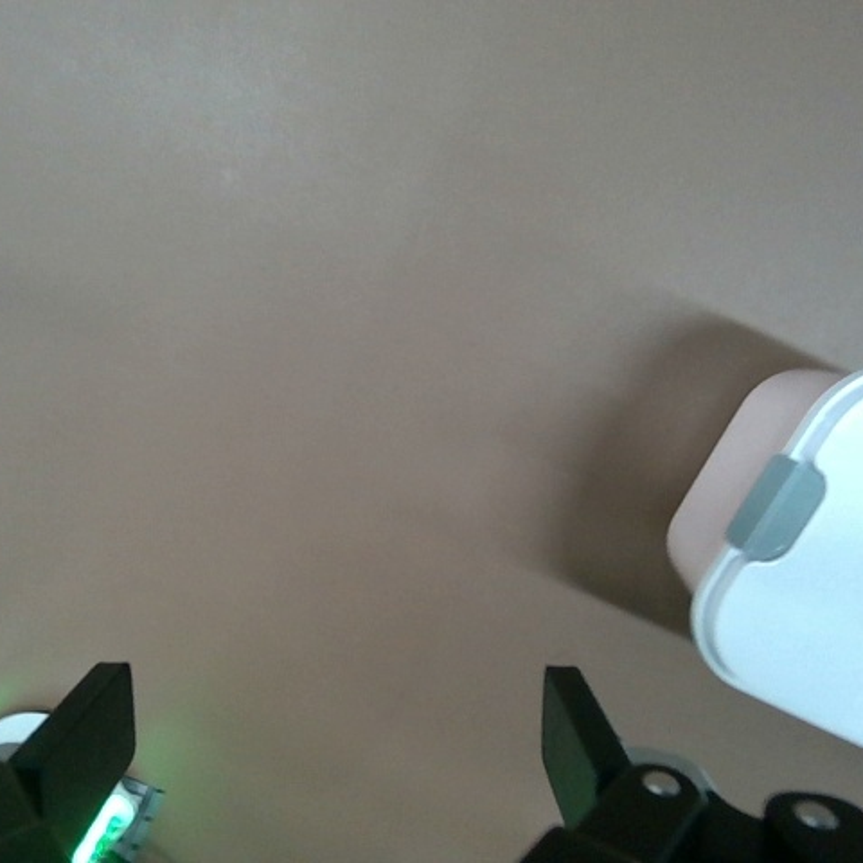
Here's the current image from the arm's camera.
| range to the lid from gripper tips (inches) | 16 |
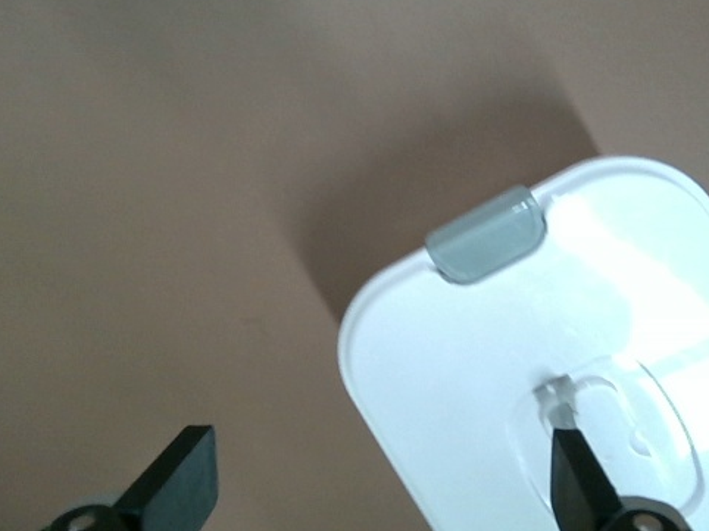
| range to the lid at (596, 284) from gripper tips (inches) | 8 |
